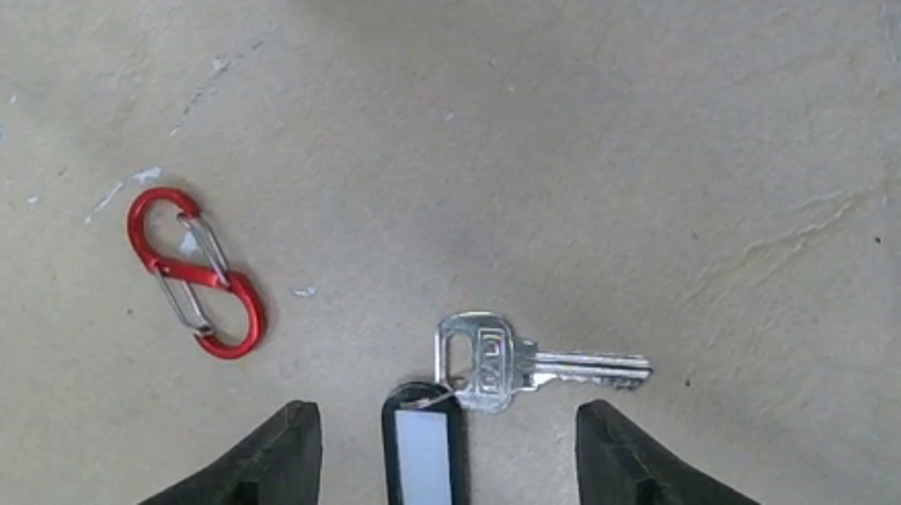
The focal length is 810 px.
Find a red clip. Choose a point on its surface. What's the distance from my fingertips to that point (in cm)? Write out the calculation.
Where the fingertips would meet: at (446, 416), depth ≈ 15.0 cm
Red clip: at (163, 267), depth ≈ 21.8 cm
Ahead = object depth - fingertip depth = 21.8 - 15.0 = 6.8 cm
Right of the fingertips ≈ -7.7 cm
Down from the fingertips ≈ -3.3 cm
Straight-line distance = √(ahead² + right² + down²) = √(6.8² + (-7.7)² + (-3.3)²) = 10.8 cm
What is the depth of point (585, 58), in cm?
17.9
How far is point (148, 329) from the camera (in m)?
0.230
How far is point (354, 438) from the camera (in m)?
0.217
